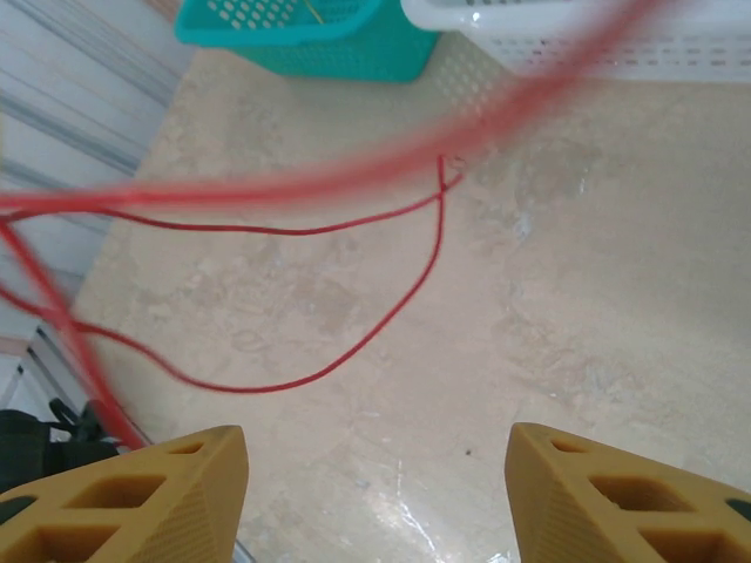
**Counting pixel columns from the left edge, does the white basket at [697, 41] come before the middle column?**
no

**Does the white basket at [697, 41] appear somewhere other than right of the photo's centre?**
no

